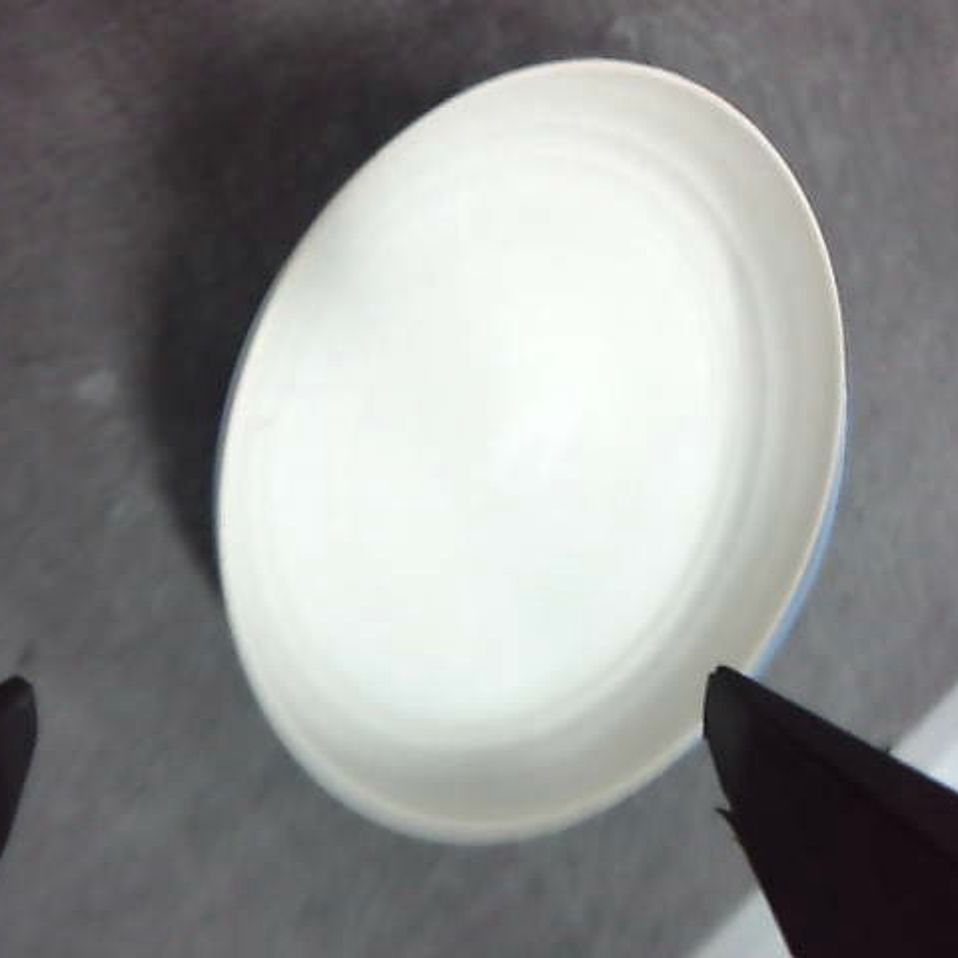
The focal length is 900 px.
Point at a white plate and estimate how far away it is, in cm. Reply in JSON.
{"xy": [533, 434], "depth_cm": 25.7}
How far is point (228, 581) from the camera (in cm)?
21.1
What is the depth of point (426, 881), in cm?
28.8
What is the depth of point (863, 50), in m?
0.291
